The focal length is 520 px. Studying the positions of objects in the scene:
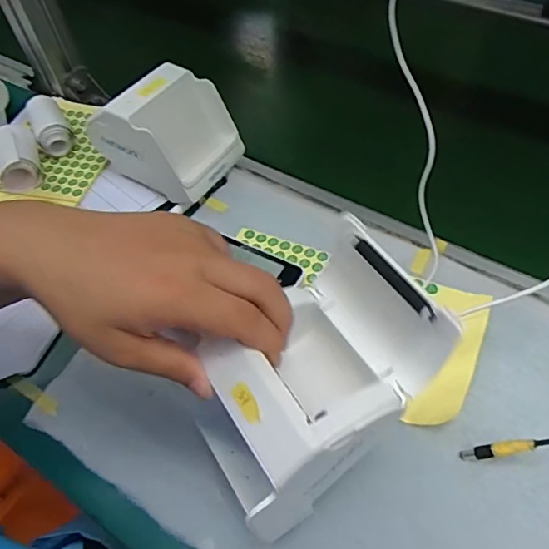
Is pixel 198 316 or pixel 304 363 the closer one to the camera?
pixel 198 316

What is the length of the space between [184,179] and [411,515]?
33.1cm

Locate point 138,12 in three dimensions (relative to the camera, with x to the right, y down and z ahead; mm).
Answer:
(-232, -447, 885)

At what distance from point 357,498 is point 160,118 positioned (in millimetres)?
344

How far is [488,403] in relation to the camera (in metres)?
0.368

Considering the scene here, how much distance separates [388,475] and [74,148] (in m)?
0.434

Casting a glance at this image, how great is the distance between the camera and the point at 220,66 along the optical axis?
0.729m

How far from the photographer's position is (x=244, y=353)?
261mm

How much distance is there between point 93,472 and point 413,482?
0.219 m

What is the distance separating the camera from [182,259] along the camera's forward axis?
24.7 cm

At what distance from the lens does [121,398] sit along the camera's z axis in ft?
1.304

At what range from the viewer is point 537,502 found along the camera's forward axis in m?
0.329

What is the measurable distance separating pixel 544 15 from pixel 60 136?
0.628 meters

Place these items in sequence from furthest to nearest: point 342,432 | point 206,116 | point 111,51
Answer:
point 111,51, point 206,116, point 342,432

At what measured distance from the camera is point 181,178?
476 millimetres

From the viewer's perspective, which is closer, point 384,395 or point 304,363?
point 384,395

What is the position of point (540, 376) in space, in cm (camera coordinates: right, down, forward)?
(19.6, 7.5, 37.8)

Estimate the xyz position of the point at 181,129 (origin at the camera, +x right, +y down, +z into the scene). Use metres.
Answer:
(-0.084, -0.131, 0.469)

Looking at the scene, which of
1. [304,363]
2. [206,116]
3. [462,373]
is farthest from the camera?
[206,116]

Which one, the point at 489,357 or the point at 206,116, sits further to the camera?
the point at 206,116

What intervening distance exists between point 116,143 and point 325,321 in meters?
0.285

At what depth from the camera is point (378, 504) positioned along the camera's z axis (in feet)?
1.093

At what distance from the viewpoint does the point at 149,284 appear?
0.776 ft
